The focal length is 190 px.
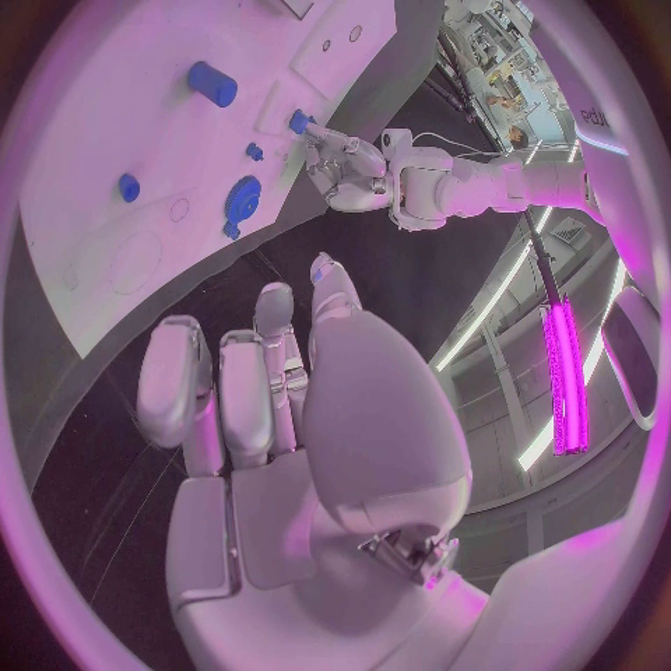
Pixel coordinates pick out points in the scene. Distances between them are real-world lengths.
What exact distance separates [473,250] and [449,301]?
33.4 centimetres

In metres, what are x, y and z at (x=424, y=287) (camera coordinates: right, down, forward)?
(0.606, -0.245, 1.093)

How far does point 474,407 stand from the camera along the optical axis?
6.920 feet

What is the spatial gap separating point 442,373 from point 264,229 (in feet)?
8.15

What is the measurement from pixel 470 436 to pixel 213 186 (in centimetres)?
316.1

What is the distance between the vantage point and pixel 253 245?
379 mm

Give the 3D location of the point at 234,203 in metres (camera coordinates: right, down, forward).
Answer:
(-0.122, -0.137, 0.202)

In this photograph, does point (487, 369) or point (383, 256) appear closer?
point (383, 256)

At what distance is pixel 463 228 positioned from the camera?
0.96 metres

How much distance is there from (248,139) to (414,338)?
1.25 m

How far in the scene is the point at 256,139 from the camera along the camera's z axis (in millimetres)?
165

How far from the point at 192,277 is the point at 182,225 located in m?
0.10

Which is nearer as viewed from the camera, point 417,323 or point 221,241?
point 221,241

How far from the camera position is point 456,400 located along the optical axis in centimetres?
224.1

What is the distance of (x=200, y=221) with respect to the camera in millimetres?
181

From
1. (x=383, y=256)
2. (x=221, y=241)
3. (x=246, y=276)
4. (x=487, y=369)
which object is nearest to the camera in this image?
(x=221, y=241)

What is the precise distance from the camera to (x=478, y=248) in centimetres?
98.8

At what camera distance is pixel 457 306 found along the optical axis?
1106 millimetres

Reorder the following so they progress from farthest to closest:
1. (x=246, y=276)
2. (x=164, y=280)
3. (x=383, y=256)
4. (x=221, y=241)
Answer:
(x=383, y=256), (x=246, y=276), (x=221, y=241), (x=164, y=280)

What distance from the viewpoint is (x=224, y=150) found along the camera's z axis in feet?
0.46

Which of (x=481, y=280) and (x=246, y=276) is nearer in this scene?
(x=246, y=276)

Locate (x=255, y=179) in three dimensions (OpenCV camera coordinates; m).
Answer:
(-0.100, -0.169, 0.210)

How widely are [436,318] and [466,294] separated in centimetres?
26.3
